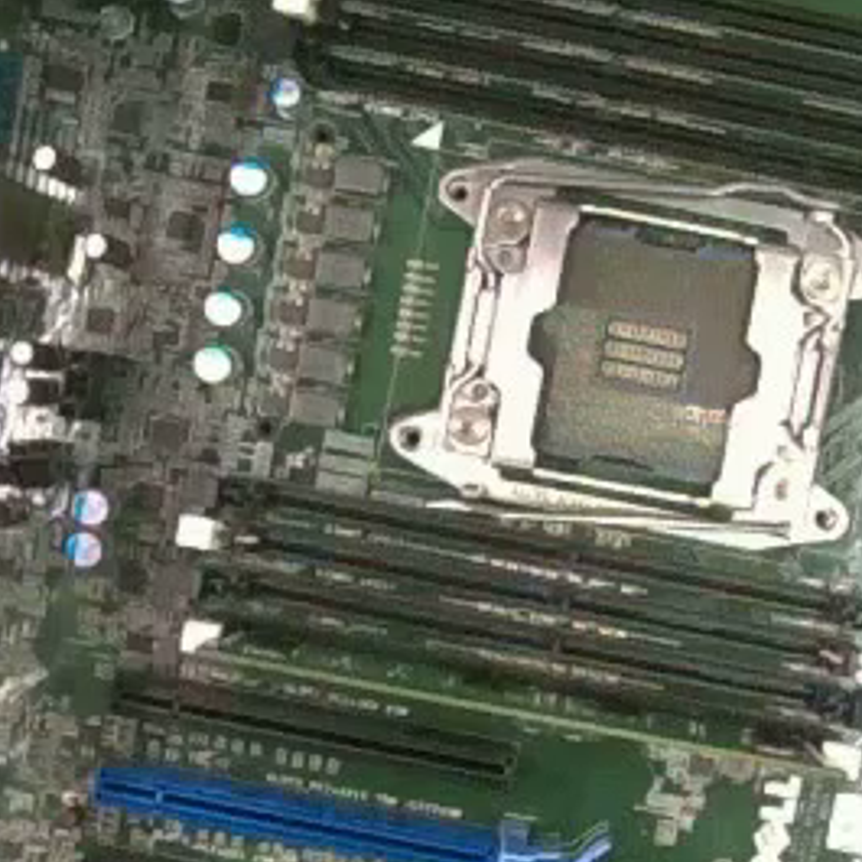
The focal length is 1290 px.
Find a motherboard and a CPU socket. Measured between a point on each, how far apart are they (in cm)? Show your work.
Motherboard: at (525, 375), depth ~ 27.9 cm
CPU socket: at (648, 326), depth ~ 28.4 cm
Difference across the image ~ 2.9 cm
Depth difference = 28.4 - 27.9 = 0.5 cm
Straight-line distance = sqrt(difference across the image**2 + depth difference**2) = sqrt(2.9**2 + 0.5**2) = 2.9 cm
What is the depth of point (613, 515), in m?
0.285
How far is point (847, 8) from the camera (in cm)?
28.2
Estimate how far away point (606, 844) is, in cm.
27.5
